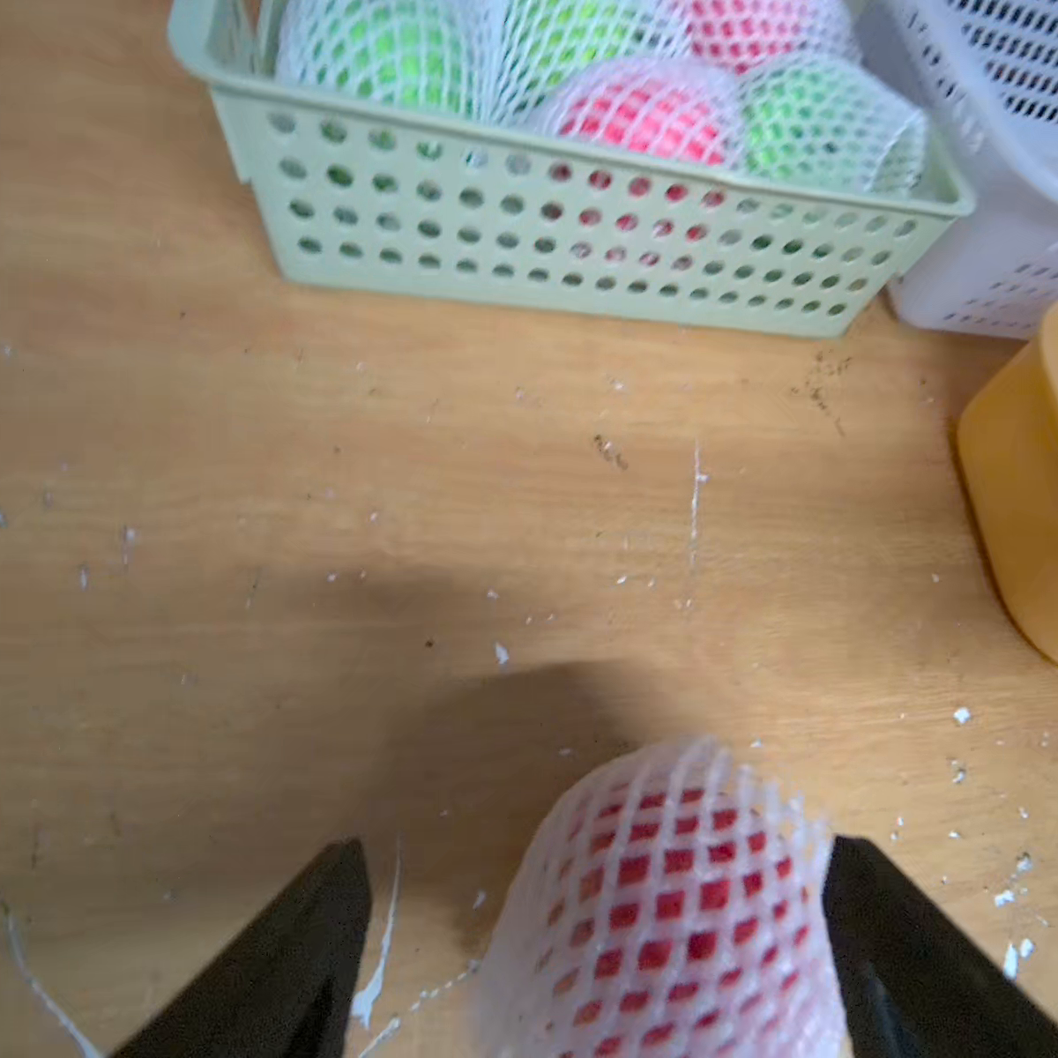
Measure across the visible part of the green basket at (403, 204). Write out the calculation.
Physical size ≈ 26.9 cm
Opposite edges: (222, 127), (908, 268)
Size in the image = √((908 − 222)² + (268 − 127)²) = 700 px
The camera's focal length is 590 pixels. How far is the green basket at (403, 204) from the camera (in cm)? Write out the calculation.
Depth = focal length × physical size / size in the image = 590 × 26.9 / 700 = 22.7 cm
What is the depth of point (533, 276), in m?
0.25
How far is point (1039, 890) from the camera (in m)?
0.22
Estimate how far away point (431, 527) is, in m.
0.22
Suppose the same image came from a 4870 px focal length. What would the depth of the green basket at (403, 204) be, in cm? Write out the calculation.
Depth = focal length × physical size / size in the image = 4870 × 26.9 / 700 = 187.1 cm
